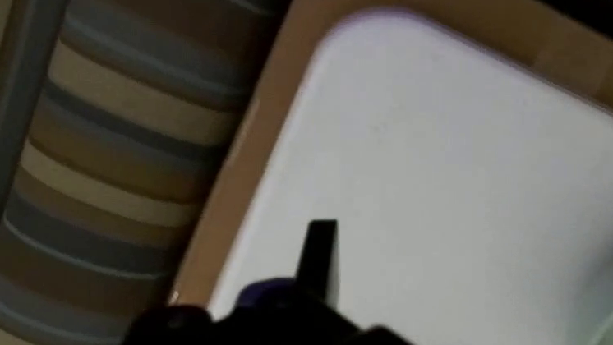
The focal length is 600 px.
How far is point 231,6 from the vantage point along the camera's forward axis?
1.257 feet

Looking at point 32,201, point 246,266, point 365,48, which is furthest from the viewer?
point 32,201

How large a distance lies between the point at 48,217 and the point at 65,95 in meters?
0.087

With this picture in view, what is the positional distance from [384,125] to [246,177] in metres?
0.094

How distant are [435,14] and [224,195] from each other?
6.76 inches

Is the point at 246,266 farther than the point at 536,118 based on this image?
Yes

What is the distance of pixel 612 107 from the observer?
0.342 meters

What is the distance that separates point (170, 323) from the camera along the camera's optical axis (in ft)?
0.353

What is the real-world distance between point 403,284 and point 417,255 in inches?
0.85

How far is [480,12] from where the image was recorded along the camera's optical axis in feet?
1.096

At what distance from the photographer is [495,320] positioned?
382 millimetres

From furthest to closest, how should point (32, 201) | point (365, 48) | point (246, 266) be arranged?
point (32, 201) > point (246, 266) > point (365, 48)

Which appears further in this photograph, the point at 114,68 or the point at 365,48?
the point at 114,68

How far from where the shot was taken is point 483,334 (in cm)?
38.6

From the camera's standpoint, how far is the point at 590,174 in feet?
1.142

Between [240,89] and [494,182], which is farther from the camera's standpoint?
[240,89]

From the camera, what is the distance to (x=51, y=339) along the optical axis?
46.3 centimetres

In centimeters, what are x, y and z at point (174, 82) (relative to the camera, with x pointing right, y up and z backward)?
(-8.3, 5.8, -40.2)

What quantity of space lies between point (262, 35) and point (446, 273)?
0.192m

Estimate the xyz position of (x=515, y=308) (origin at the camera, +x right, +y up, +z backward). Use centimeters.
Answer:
(13.6, -8.9, -37.9)

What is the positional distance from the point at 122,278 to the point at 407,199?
22.1 centimetres

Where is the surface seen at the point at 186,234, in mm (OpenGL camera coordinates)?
(-85, -45, -453)

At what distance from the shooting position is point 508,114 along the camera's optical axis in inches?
13.35
